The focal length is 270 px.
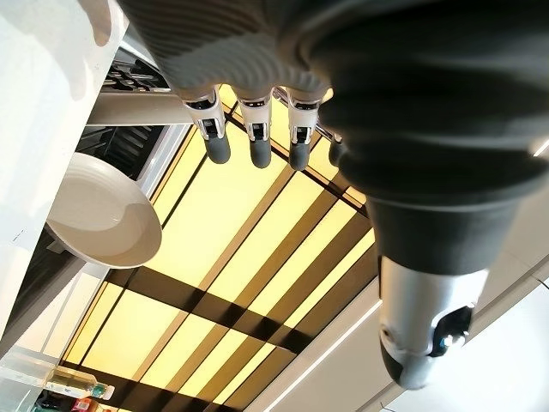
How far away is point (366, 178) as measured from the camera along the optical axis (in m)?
0.061

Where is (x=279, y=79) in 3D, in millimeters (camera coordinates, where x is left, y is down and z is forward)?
(1, -48, 91)

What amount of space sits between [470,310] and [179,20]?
0.339 ft

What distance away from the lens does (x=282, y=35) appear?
0.057 metres

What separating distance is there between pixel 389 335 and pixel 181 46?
0.329 ft

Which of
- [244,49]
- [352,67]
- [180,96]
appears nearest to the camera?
[352,67]

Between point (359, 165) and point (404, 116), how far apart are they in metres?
0.014

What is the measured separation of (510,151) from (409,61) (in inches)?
0.98

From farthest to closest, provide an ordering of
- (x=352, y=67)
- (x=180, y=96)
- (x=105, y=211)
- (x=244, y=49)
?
(x=105, y=211)
(x=180, y=96)
(x=244, y=49)
(x=352, y=67)

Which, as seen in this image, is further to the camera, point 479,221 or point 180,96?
point 180,96

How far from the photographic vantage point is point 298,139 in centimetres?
17.2

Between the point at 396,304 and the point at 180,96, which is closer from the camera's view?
the point at 396,304

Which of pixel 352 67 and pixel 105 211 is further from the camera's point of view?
pixel 105 211

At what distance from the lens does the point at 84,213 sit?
450 mm

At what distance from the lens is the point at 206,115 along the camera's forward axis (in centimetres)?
12.9

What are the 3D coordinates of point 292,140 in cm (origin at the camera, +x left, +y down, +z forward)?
(-0.7, -5.3, 17.5)

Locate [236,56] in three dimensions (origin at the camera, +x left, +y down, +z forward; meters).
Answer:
(0.013, -0.047, 0.077)

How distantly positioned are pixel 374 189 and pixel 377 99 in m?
0.019

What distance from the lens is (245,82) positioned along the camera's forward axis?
0.090m

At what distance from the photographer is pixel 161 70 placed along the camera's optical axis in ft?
0.272

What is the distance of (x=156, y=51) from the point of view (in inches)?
2.93

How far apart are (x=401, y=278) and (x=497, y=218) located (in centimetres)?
2.5

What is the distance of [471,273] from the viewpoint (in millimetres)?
63
